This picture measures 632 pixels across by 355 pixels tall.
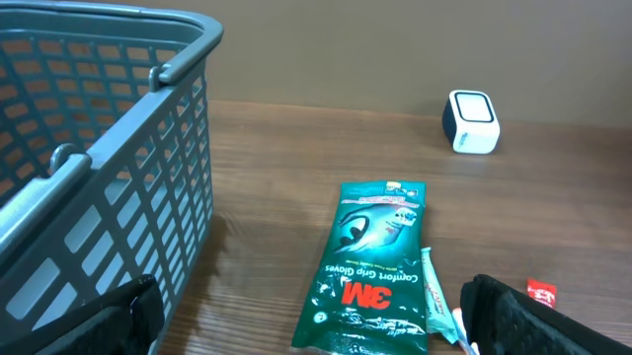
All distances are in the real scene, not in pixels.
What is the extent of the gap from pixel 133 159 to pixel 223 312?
23.6 centimetres

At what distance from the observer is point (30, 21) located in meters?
0.337

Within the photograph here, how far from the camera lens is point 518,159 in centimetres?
65.6

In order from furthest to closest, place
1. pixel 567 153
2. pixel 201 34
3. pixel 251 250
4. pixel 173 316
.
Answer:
pixel 567 153
pixel 251 250
pixel 173 316
pixel 201 34

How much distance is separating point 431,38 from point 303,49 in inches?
10.50

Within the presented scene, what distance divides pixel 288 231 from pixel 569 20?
681 millimetres

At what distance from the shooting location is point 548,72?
694 mm

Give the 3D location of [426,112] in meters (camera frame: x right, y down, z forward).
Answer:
(0.261, -0.158, 0.770)

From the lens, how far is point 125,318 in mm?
78

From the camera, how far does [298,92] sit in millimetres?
751

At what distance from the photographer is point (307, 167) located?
59.5 cm

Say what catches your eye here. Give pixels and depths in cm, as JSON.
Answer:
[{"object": "green packet", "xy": [374, 257], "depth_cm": 40.9}, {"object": "scanner", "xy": [473, 121], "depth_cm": 63.9}, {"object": "basket", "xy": [189, 59], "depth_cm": 25.4}]

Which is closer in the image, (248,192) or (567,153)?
(248,192)

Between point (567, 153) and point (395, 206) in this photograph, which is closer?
point (395, 206)

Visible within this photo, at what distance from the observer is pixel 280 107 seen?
29.75 inches

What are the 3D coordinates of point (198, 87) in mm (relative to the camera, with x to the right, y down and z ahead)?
(-119, -92, 321)

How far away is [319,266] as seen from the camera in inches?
16.46

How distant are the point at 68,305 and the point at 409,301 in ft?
1.013
